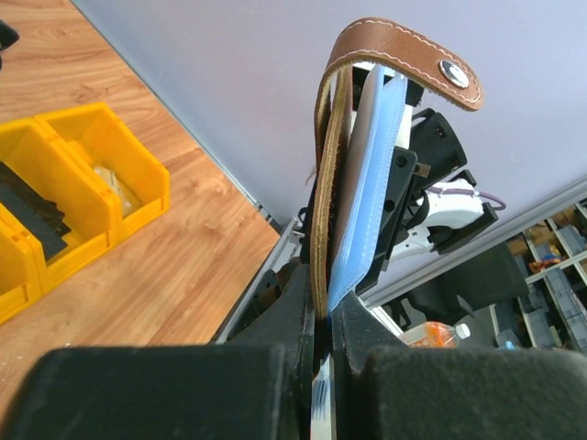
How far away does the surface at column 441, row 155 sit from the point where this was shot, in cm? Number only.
34.4
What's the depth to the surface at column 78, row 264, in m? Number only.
0.496
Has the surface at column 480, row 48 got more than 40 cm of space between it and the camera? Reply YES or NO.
YES.
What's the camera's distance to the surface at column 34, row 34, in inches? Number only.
27.1
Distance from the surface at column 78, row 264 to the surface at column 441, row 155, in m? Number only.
0.433
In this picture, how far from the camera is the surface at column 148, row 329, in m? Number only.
0.550
